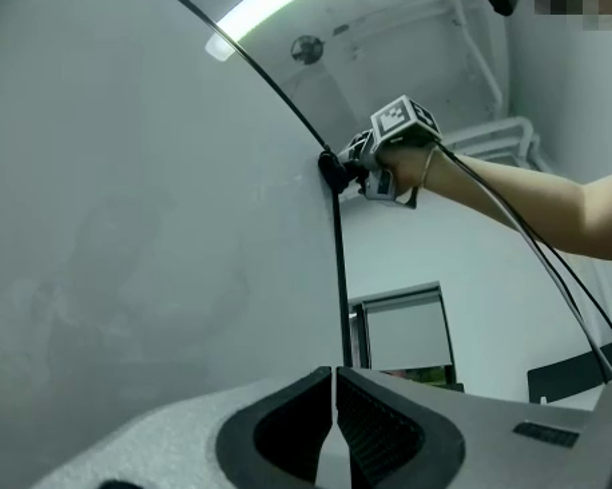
### What distance separates the cloth at (198, 197) from the surface at (496, 275), in cm? No need to be exact. Digits only.
186

### Tell me how far into the scene the cloth at (198, 197) sits, measured from the camera. Report lengths in cm. No need to be exact. Digits only.
16

### Quick one: depth of the surface at (491, 233), in cm? No need to be exact. Digits only.
129

### The surface at (206, 250) is how far from the camera, in cm? No need to be exact. Digits only.
15

